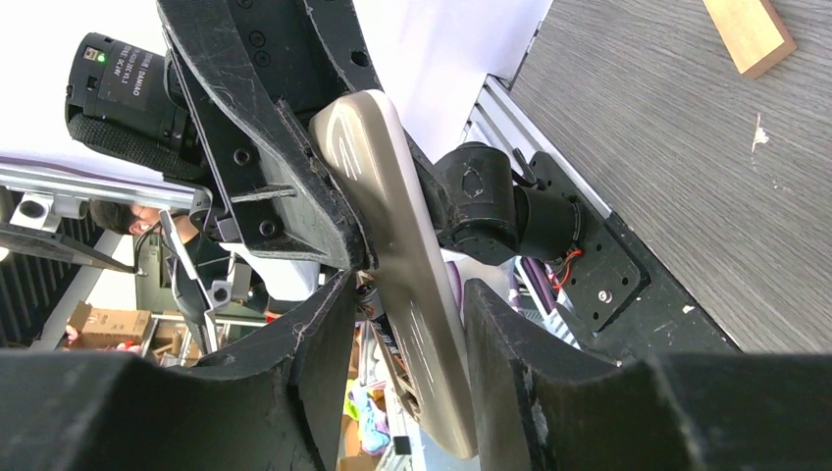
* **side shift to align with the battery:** 1 cm to the left.
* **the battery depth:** 15 cm.
